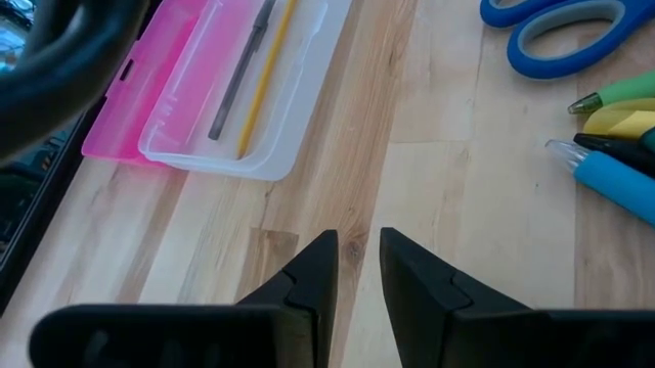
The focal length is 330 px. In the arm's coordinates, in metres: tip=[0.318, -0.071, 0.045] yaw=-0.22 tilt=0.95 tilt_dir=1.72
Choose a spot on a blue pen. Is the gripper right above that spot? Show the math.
Blue pen: pixel (621, 184)
Spot straight below the gripper: (407, 281)
Gap right in the image ≈ 0.085 m
Gap up in the image ≈ 0.021 m
Image right, in the arm's axes = (cos(yaw), sin(yaw)) = (cos(-0.22), sin(-0.22)) = (0.976, -0.218)
Image up, in the arm's axes = (-sin(yaw), cos(yaw)) = (0.218, 0.976)
Move = gap right * image right + gap up * image up = 0.085 * (0.976, -0.218) + 0.021 * (0.218, 0.976) = (0.088, 0.002) m
Target = tip + move = (0.318, -0.071) + (0.088, 0.002) = (0.406, -0.069) m
Length of the move = sqrt(0.088^2 + 0.002^2) = 0.088 m
Lined up (within 0.02 m)? 0.088 >= 0.02, so no
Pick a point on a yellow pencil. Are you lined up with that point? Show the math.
Yellow pencil: pixel (262, 87)
Spot straight below the gripper: (407, 281)
Gap right in the image ≈ -0.093 m
Gap up in the image ≈ 0.158 m
Image right, in the arm's axes = (cos(yaw), sin(yaw)) = (cos(-0.22), sin(-0.22)) = (0.976, -0.218)
Image up, in the arm's axes = (-sin(yaw), cos(yaw)) = (0.218, 0.976)
Move = gap right * image right + gap up * image up = -0.093 * (0.976, -0.218) + 0.158 * (0.218, 0.976) = (-0.056, 0.174) m
Target = tip + move = (0.318, -0.071) + (-0.056, 0.174) = (0.262, 0.103) m
Length of the move = sqrt((-0.056)^2 + 0.174^2) = 0.183 m
Lined up (within 0.02 m)? 0.183 >= 0.02, so no
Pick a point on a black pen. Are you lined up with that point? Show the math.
Black pen: pixel (260, 26)
Spot straight below the gripper: (407, 281)
Gap right in the image ≈ -0.101 m
Gap up in the image ≈ 0.233 m
Image right, in the arm's axes = (cos(yaw), sin(yaw)) = (cos(-0.22), sin(-0.22)) = (0.976, -0.218)
Image up, in the arm's axes = (-sin(yaw), cos(yaw)) = (0.218, 0.976)
Move = gap right * image right + gap up * image up = -0.101 * (0.976, -0.218) + 0.233 * (0.218, 0.976) = (-0.048, 0.249) m
Target = tip + move = (0.318, -0.071) + (-0.048, 0.249) = (0.270, 0.178) m
Length of the move = sqrt((-0.048)^2 + 0.249^2) = 0.254 m
Lined up (within 0.02 m)? 0.254 >= 0.02, so no
